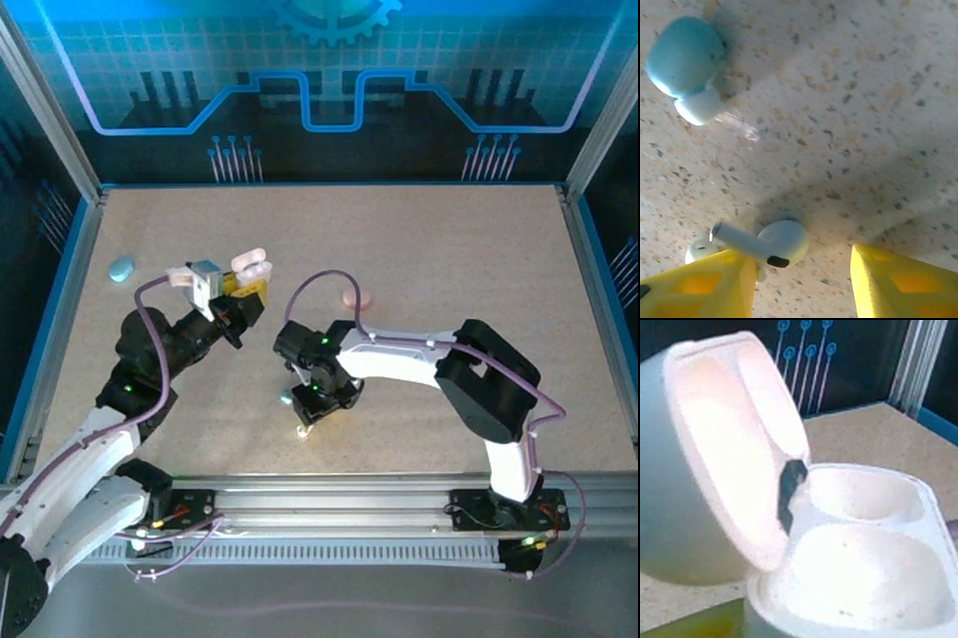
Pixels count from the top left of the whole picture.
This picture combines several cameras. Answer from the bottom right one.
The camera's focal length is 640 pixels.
- Say the depth of pixel (673, 371).
- 6.6 centimetres
- Report the depth value at pixel (820, 455).
- 76.7 centimetres
- Please compare pixel (927, 381) and pixel (833, 543) and say which is nearer to the camera.
- pixel (833, 543)
- How far away from the viewer does pixel (932, 426) sit?
- 96.6 centimetres
- Pixel (822, 502) is how far from the camera?
- 9.5 centimetres
